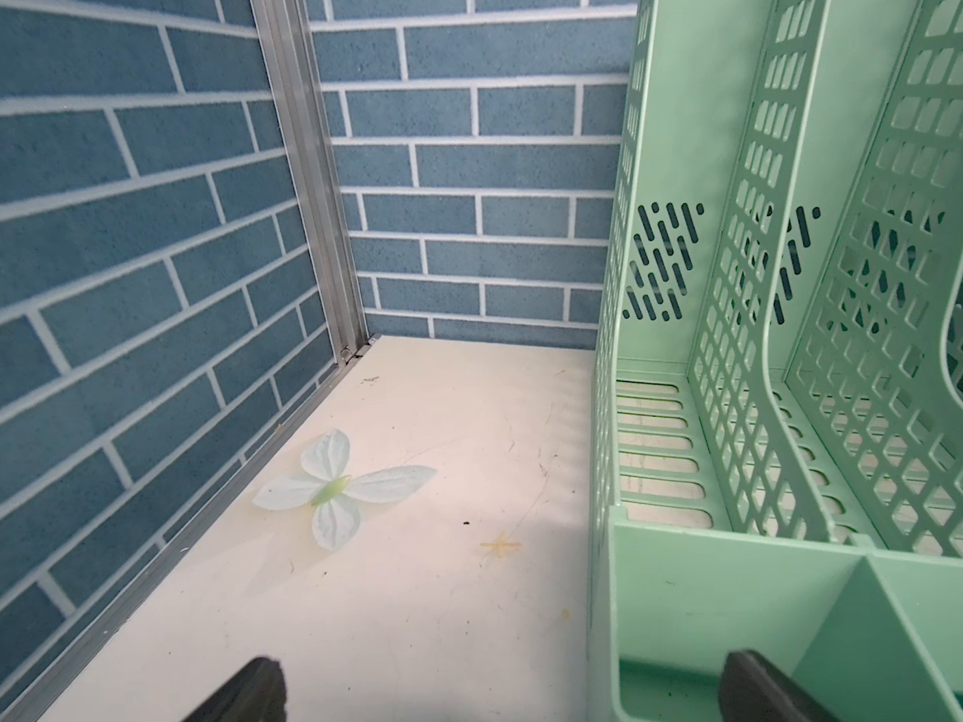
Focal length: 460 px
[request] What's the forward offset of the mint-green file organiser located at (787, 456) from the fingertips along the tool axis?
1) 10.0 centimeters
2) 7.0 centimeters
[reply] 1) 10.0 centimeters
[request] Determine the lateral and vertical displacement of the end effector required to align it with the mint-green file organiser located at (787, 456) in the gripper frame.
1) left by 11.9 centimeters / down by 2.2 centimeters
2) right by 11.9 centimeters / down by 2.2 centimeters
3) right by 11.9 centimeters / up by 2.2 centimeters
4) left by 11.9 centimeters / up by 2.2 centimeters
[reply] 2) right by 11.9 centimeters / down by 2.2 centimeters
